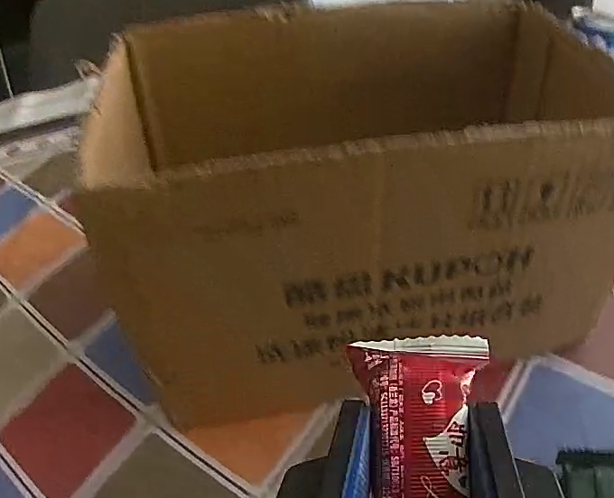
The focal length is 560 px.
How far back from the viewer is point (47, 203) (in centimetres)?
43.1

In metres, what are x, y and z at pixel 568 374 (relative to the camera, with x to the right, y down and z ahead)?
(0.139, 0.068, 0.268)

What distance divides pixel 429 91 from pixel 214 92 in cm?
12.5

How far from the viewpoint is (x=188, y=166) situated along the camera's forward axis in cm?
32.6

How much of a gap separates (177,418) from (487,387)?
0.515ft

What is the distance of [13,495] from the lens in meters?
0.241

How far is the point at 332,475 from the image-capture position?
9.2 centimetres

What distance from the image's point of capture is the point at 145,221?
0.174 meters

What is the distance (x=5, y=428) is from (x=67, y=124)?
360mm

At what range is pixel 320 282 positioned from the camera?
20.7 cm

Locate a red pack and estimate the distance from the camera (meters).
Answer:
(422, 459), 0.105 meters

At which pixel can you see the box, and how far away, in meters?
(372, 198), 0.182 meters

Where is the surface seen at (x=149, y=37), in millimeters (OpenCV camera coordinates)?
(-86, -110, 270)

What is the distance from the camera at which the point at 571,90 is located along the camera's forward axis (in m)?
0.261

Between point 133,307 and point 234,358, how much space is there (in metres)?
0.052

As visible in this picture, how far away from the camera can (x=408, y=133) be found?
0.334 meters

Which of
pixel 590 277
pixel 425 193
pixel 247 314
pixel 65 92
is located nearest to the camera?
pixel 425 193

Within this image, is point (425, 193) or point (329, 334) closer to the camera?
point (425, 193)
